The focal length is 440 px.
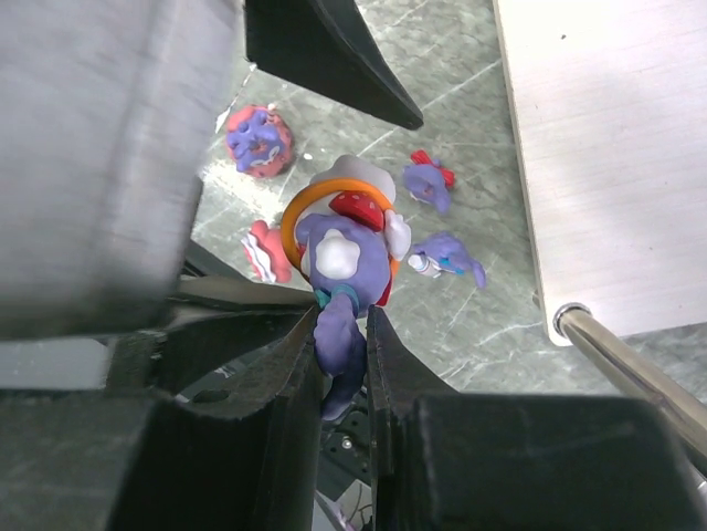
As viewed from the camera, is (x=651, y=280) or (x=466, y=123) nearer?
(x=651, y=280)

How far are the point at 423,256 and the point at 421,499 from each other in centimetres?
35.3

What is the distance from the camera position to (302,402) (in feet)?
0.273

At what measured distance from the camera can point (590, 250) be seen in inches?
13.24

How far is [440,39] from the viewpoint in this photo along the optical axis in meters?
0.372

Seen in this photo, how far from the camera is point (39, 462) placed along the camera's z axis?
3.1 cm

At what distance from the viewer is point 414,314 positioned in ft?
1.403

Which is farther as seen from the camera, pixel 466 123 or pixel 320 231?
pixel 466 123

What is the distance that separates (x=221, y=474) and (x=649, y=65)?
37.5 cm

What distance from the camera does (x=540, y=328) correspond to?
0.419m

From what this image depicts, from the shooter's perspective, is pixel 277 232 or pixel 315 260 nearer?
pixel 315 260

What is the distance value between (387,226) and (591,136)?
0.241m

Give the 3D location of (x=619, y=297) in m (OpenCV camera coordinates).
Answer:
(0.204, 0.027, 0.342)

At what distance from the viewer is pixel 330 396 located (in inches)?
4.65

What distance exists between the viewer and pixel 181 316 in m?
0.107

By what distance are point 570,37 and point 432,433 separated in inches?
13.90

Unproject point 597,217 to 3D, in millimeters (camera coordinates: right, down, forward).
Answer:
(180, -35, 330)

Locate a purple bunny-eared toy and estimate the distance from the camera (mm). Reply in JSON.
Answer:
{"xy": [337, 254], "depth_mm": 135}
